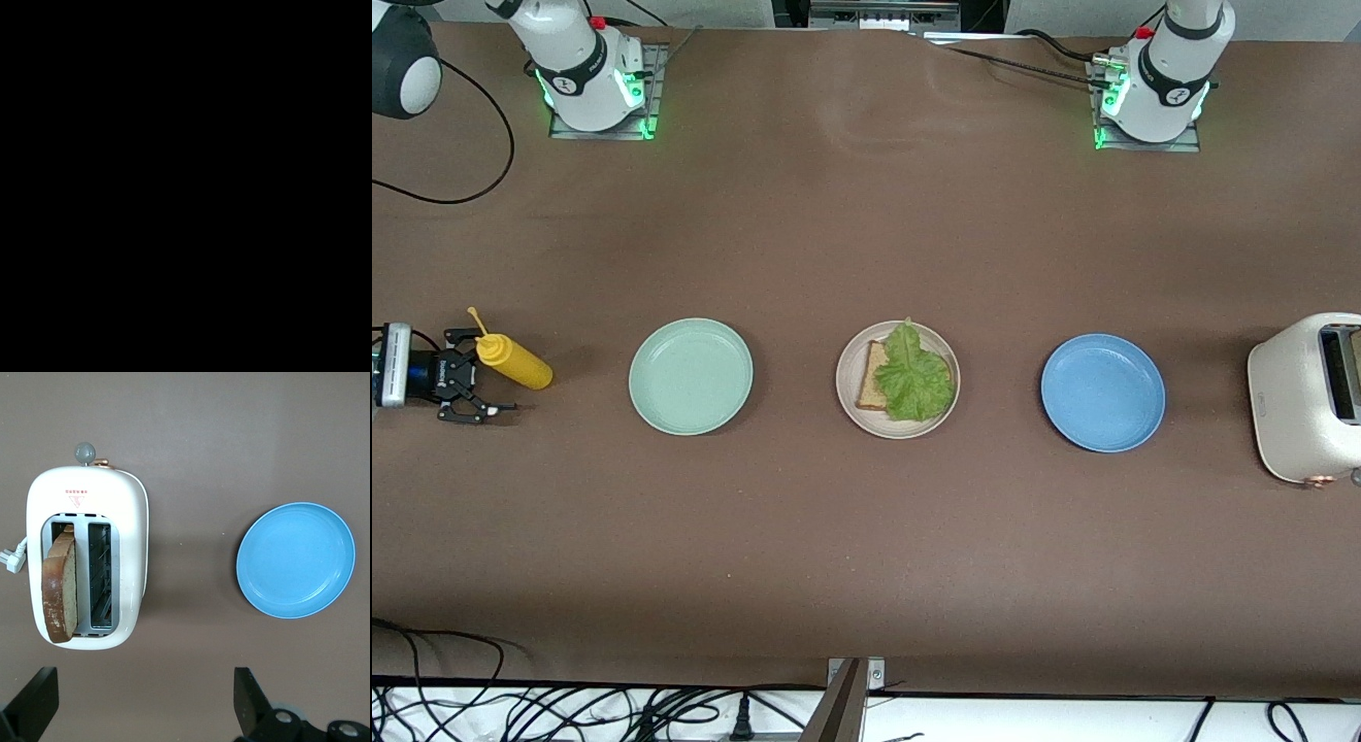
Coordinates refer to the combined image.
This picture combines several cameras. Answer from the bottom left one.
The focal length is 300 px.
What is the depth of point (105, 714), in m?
0.581
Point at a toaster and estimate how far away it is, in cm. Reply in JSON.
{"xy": [88, 557], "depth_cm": 34.6}
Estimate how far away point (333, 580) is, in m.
0.510
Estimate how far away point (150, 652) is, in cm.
55.0
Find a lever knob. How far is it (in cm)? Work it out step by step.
Location: (85, 451)
Edge pixels: (77, 444), (93, 461)
Size in pixels = √((93 - 77)² + (461 - 444)²) = 23 px
Physical size ≈ 2.5 cm
Depth = focal length · physical size / size in pixels = 300 · 2.5 / 23 = 32.6 cm
